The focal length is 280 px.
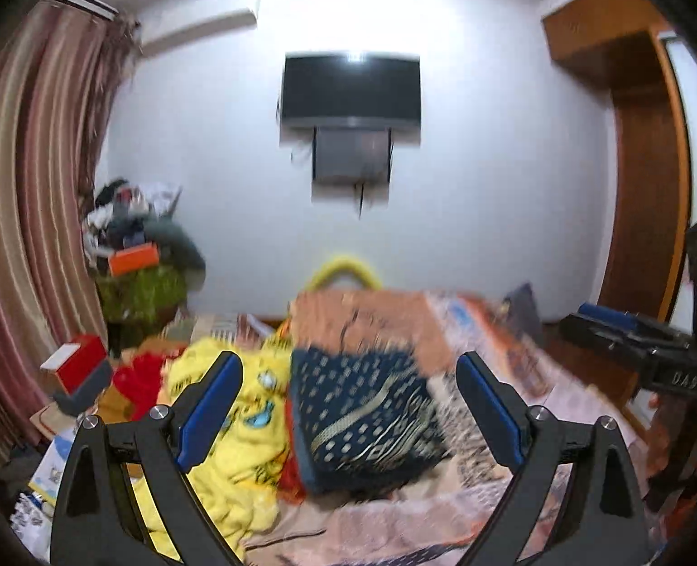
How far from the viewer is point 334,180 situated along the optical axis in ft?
4.43

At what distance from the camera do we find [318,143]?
1.27 metres

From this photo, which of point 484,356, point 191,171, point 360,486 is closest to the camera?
point 360,486

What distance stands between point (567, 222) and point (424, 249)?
115.4 cm

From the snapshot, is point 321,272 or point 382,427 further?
point 321,272

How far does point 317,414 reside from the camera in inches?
13.53

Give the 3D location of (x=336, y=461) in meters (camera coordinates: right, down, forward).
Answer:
(-0.015, 0.217, 0.287)

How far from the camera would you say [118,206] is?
1072 millimetres

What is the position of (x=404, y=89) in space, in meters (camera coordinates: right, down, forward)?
(0.296, -1.015, 1.187)

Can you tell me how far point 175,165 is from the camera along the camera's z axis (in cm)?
132.9

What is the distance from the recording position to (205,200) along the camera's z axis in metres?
1.41

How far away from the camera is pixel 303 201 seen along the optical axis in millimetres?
1442

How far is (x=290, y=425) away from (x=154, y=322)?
3.781ft

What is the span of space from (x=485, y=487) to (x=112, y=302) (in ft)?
5.58

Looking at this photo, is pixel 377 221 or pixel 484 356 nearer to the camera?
pixel 484 356

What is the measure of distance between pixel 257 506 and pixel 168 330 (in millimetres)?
883

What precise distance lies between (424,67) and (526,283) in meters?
1.52

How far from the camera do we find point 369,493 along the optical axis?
34.4 centimetres

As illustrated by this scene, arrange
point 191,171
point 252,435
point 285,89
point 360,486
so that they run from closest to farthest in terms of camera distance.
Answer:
1. point 360,486
2. point 252,435
3. point 285,89
4. point 191,171

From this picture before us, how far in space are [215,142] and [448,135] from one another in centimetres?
131.3

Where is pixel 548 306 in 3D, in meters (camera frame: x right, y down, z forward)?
(1.518, 0.189, 1.712)

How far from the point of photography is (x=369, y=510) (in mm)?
307

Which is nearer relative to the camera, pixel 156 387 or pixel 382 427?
pixel 382 427
